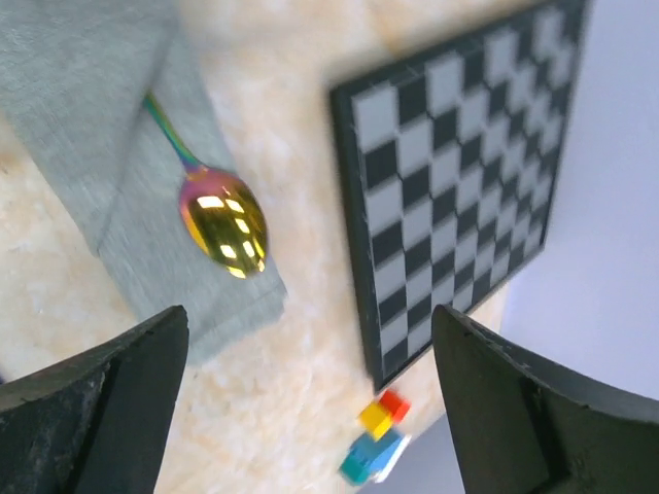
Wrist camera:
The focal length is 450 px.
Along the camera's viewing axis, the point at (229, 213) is nine inches out.
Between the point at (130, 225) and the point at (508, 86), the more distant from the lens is the point at (508, 86).
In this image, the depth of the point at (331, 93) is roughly eleven inches.
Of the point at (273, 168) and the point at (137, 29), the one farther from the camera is the point at (273, 168).
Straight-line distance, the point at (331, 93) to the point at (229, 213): four inches.
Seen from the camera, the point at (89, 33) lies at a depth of seven inches.
